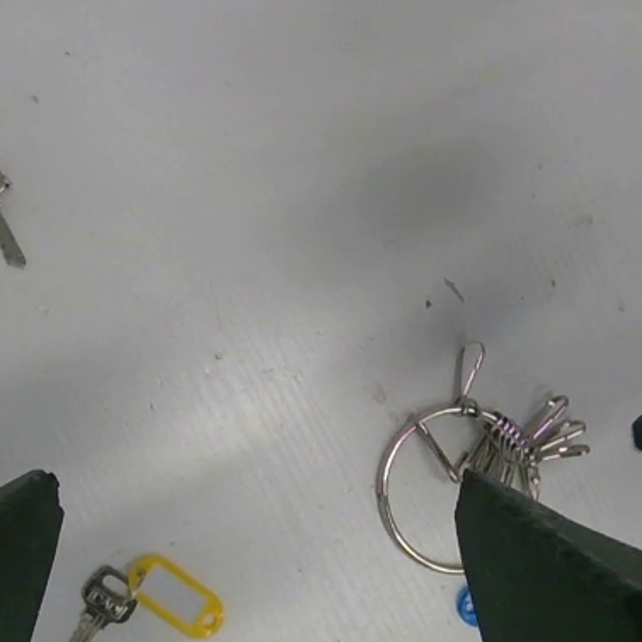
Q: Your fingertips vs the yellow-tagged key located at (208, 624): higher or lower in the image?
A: In the image, the fingertips appear higher than the yellow-tagged key located at (208, 624).
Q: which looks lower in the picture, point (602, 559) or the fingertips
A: In the picture, point (602, 559) appears lower than the fingertips.
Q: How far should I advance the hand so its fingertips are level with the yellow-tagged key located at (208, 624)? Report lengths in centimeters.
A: The fingertips would come level with the yellow-tagged key located at (208, 624) after a forward move of 3.6 centimeters.
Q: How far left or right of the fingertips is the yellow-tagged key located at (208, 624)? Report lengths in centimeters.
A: Compared with the fingertips, the yellow-tagged key located at (208, 624) sits off to the side by 2.4 centimeters left.
